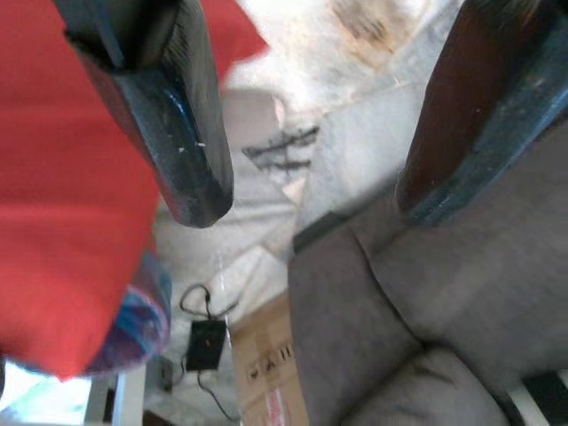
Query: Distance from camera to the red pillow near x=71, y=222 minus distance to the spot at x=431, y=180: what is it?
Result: The front-to-back separation from the spot at x=431, y=180 back to the red pillow near x=71, y=222 is 22.2 cm.
